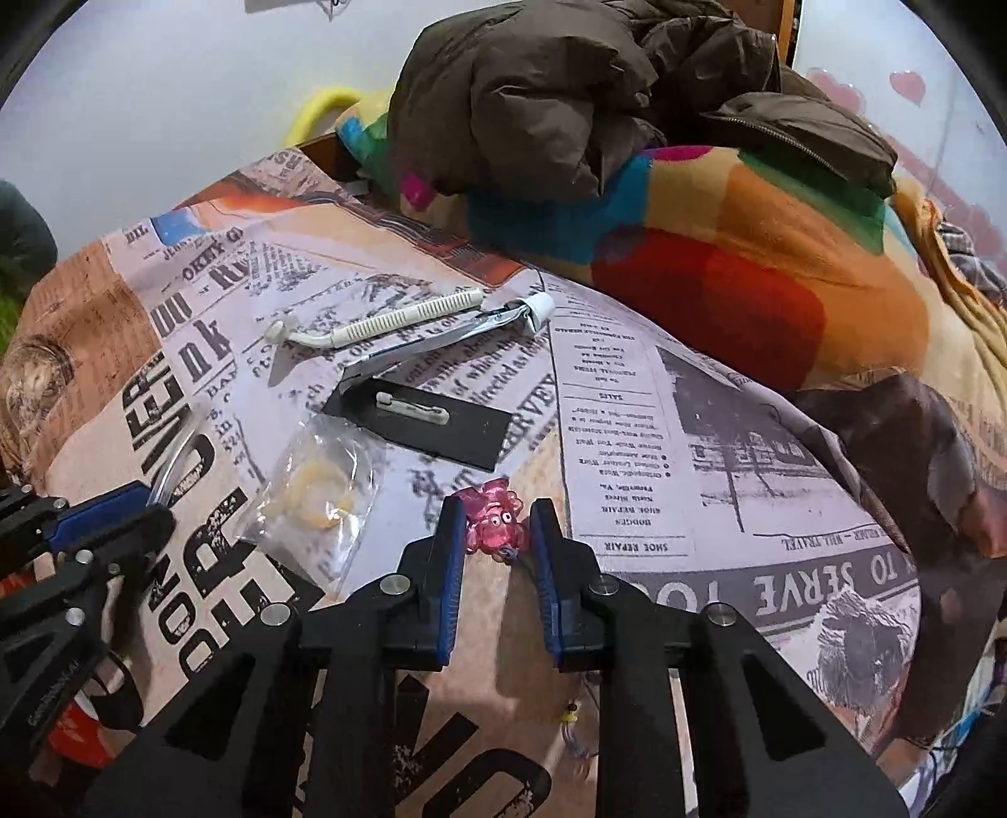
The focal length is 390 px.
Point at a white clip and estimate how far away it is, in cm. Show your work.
Location: (428, 419)
Opposite edges: (376, 399), (449, 419)
Span in the image = √((449 − 376)² + (419 − 399)²) = 76 px
Actual span ≈ 3.0 cm
Depth = focal length × actual span ÷ span in the image = 390 × 3.0 ÷ 76 = 15.4 cm
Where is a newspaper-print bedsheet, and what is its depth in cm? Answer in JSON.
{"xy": [630, 391], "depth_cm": 16.0}
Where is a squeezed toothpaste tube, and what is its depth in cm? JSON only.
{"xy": [454, 334], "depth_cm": 15.5}
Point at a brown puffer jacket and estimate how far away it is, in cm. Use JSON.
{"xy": [567, 89], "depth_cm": 15.5}
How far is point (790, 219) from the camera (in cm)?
17.8
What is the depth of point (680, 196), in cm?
20.9
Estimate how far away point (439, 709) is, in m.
0.09
